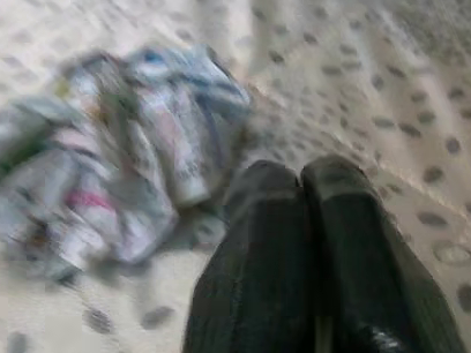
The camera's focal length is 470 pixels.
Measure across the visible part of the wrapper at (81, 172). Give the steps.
Real size ≈ 9.5 cm
Edges: (5, 246), (209, 50)
Apparent size = √((209 - 5)² + (246 - 50)²) = 283 px
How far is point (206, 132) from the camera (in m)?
0.15
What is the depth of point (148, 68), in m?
0.17
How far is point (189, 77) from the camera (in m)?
0.16
